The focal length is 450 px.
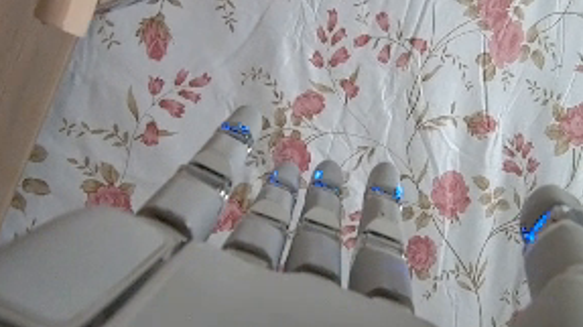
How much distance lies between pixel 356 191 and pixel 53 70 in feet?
1.188

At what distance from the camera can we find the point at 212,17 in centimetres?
54.6

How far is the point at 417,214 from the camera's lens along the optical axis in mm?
615

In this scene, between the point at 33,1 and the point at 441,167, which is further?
the point at 441,167

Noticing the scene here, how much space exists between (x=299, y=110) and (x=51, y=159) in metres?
0.284

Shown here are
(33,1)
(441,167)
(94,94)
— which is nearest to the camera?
(33,1)

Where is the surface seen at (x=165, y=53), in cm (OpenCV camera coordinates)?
(-14.1, -11.6, 54.3)

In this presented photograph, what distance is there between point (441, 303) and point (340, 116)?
0.971 ft

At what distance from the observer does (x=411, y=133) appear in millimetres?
600

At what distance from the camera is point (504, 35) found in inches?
23.62

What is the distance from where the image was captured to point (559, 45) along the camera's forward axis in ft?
1.997

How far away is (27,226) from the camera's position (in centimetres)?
53.6

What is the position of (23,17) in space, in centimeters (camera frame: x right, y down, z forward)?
(-20.1, -10.2, 37.1)

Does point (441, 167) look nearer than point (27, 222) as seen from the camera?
No

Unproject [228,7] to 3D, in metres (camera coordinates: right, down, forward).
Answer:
(-0.070, -0.170, 0.548)

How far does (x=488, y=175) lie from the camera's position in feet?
2.040

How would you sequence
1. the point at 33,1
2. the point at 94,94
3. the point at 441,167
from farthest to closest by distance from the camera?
the point at 441,167
the point at 94,94
the point at 33,1

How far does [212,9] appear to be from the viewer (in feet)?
1.788

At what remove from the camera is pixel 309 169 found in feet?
1.920

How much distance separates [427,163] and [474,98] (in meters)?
0.106

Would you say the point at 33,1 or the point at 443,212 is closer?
the point at 33,1

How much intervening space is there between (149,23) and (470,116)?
423mm

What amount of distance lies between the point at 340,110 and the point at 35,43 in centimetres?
32.9
